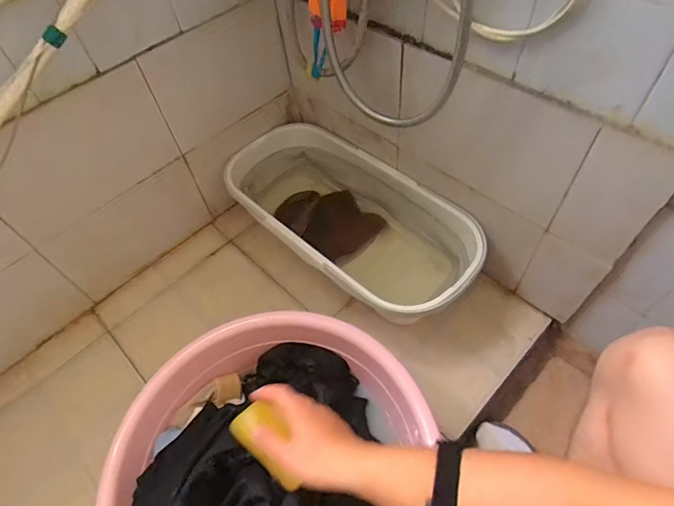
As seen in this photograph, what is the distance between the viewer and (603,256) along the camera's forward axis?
0.614 m

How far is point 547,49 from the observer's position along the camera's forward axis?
0.503 meters

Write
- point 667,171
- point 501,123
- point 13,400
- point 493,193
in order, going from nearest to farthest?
point 667,171, point 501,123, point 493,193, point 13,400

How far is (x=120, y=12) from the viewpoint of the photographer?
2.043 ft

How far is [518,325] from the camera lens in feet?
2.573

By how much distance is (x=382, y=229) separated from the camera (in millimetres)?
864

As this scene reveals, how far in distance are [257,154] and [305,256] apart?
31.1 cm

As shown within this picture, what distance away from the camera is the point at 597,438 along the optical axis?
43.3 centimetres

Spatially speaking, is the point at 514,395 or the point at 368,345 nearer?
the point at 368,345

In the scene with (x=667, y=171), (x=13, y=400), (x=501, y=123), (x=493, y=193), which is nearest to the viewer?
(x=667, y=171)

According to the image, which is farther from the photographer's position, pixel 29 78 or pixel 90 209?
pixel 90 209

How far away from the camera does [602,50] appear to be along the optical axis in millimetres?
468

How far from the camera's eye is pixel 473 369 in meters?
0.730

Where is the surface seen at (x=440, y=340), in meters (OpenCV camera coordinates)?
(0.190, 0.159, 0.780)

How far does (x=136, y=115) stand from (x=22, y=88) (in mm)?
214

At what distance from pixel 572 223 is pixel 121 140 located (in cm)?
74.2

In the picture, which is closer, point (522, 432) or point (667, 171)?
point (667, 171)

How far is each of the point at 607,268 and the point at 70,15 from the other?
793 mm

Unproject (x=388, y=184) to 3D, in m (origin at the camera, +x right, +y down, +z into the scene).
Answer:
(0.104, -0.137, 0.855)

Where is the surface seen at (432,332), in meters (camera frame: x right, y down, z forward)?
(0.177, 0.147, 0.795)

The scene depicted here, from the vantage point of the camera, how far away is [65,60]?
23.65 inches

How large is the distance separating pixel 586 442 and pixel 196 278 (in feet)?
2.409

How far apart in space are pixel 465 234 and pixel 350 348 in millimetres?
304
